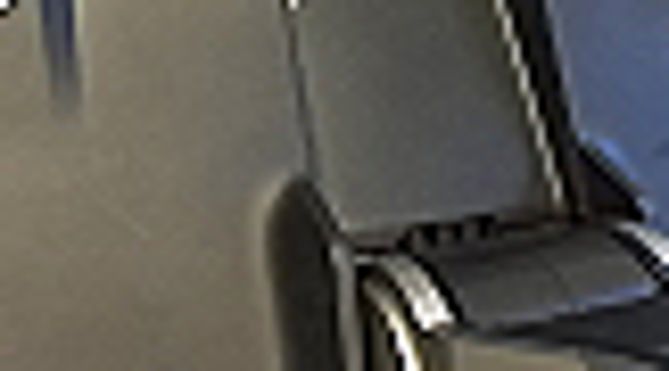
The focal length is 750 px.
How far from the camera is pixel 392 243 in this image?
481 mm

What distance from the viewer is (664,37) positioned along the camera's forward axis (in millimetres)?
556

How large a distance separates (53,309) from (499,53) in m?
0.345

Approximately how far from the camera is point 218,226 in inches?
16.67

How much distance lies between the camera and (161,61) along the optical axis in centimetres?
42.9

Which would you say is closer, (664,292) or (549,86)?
(664,292)

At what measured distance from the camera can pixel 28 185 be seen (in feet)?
1.327

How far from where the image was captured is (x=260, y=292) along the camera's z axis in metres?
0.422

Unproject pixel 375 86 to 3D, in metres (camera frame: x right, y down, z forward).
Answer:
(0.028, -0.068, 0.507)

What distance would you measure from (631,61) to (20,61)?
0.414 m

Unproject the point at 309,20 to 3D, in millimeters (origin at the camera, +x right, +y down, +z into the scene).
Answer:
(-17, -112, 501)

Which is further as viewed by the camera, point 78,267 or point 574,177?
point 574,177

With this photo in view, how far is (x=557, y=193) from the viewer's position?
1.730ft

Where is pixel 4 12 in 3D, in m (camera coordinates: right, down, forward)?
(-0.178, -0.094, 0.402)

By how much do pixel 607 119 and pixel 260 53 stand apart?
25.5 cm

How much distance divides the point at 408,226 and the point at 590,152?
0.471 ft

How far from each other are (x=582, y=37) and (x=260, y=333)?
311mm

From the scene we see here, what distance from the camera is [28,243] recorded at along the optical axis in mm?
402

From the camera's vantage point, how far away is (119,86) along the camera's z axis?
422mm

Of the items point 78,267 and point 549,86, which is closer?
point 78,267

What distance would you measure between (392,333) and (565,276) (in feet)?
0.327
